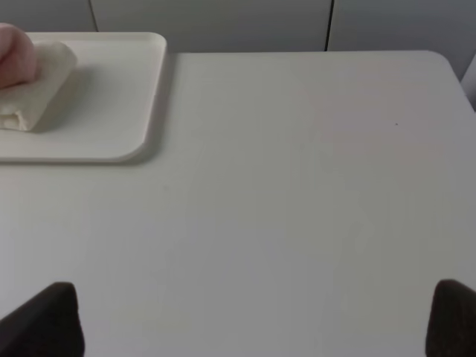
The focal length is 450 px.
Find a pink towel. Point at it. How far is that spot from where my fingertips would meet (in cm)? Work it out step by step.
Where the fingertips would meet: at (249, 293), depth ~ 12.0 cm
Pink towel: at (17, 48), depth ~ 53.2 cm
Forward = object depth - fingertip depth = 53.2 - 12.0 = 41.2 cm
Right of the fingertips ~ -26.1 cm
Down from the fingertips ~ -18.3 cm
Total distance = sqrt(forward**2 + right**2 + down**2) = sqrt(41.2**2 + (-26.1)**2 + (-18.3)**2) = 52.1 cm
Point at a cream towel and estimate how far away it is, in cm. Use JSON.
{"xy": [24, 102], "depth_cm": 53.0}
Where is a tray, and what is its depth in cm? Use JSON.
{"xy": [100, 115], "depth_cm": 54.5}
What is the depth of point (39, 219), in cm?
44.2
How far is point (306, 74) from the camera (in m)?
0.59
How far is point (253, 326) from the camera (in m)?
0.37
